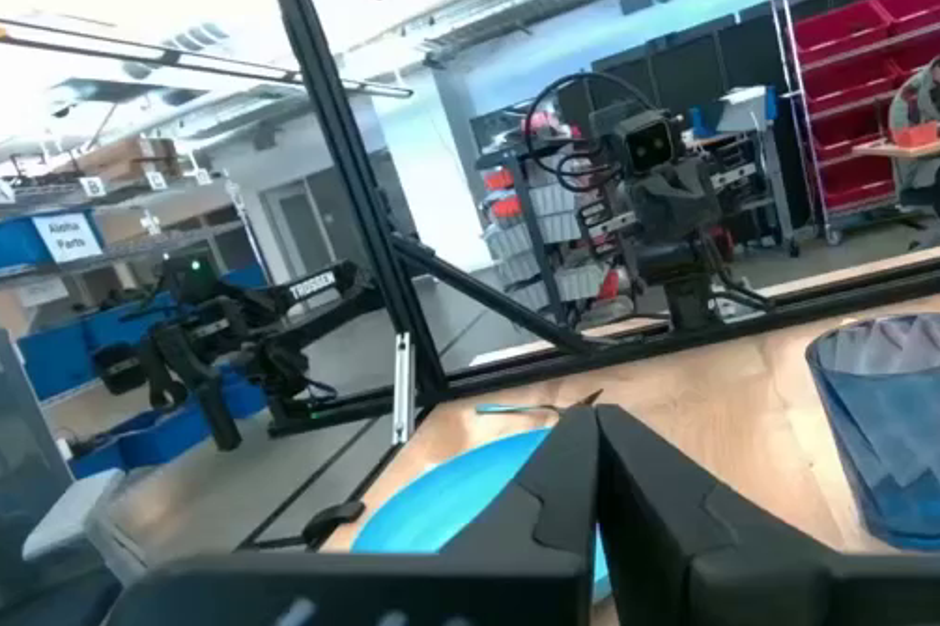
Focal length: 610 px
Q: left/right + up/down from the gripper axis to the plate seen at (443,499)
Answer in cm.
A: 8.5 cm left and 26.3 cm down.
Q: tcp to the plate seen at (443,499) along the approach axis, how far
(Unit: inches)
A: 13.0 in.
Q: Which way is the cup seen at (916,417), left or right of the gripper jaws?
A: Right.
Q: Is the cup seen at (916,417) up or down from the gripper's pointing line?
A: Down.
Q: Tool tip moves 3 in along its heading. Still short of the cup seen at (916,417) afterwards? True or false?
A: True.
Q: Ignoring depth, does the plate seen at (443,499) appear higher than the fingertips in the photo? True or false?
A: False.
